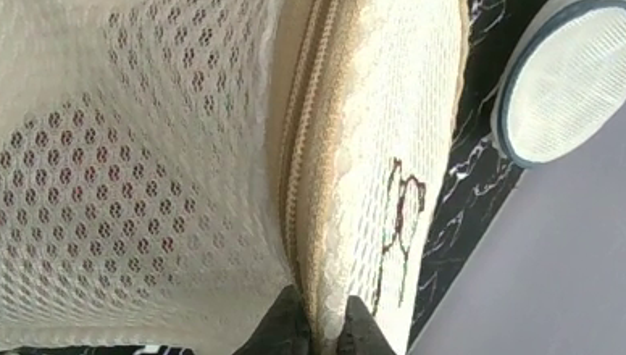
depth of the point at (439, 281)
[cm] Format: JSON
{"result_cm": 72.6}
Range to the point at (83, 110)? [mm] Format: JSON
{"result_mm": 159}
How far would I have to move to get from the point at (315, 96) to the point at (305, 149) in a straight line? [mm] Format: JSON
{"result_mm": 10}
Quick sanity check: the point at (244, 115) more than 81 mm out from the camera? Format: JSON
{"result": true}
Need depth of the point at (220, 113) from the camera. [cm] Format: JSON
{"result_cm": 14.0}
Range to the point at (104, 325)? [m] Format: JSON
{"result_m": 0.177}
